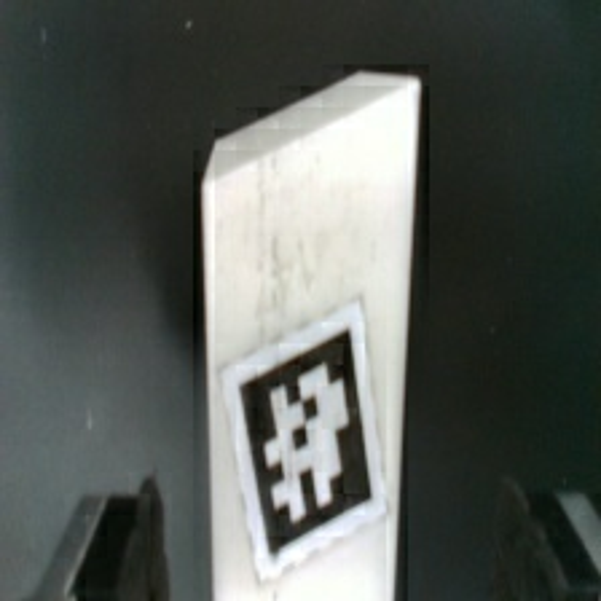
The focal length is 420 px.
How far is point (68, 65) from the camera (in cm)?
9.1
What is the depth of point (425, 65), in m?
0.10
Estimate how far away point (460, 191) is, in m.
0.11
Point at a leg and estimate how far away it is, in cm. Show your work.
Pixel: (309, 269)
Endpoints: (206, 332), (405, 342)
Size in the image = sqrt((405 - 206)**2 + (342 - 332)**2) = 199 px
Physical size ~ 3.4 cm
Distance from the camera = focal length * physical size / size in the image = 420 * 3.4 / 199 = 7.2 cm
